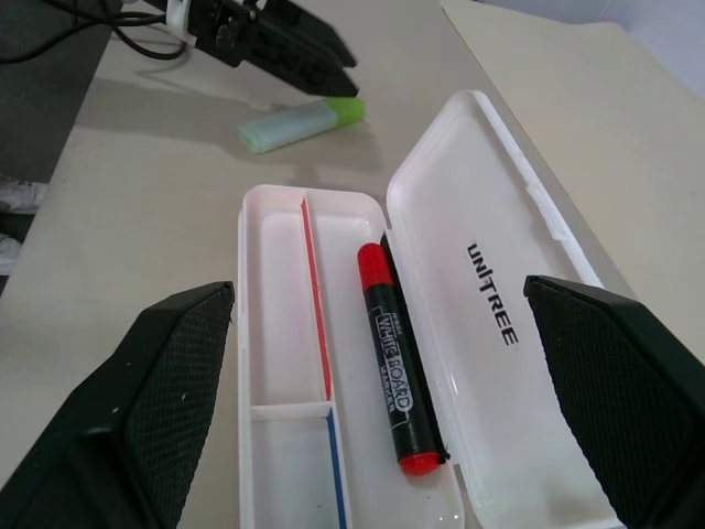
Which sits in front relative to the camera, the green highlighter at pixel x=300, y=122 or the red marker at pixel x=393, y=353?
the red marker
